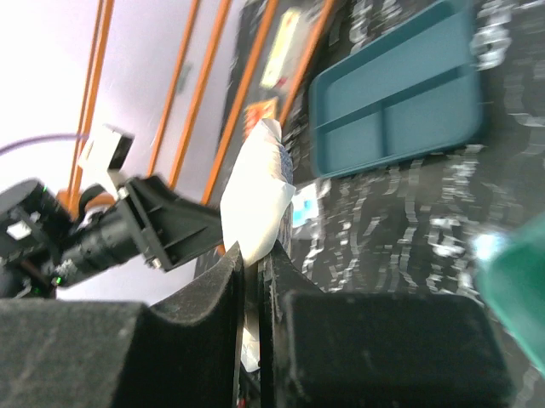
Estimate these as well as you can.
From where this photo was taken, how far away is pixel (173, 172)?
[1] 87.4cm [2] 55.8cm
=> 2
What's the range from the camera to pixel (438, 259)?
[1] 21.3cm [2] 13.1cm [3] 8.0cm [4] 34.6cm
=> 4
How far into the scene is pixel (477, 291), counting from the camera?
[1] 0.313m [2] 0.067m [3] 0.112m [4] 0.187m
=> 1
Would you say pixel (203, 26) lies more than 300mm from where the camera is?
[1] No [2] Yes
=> 2
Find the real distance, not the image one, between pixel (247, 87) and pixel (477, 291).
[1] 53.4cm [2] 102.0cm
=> 1
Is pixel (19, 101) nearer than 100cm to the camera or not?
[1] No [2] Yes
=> 2
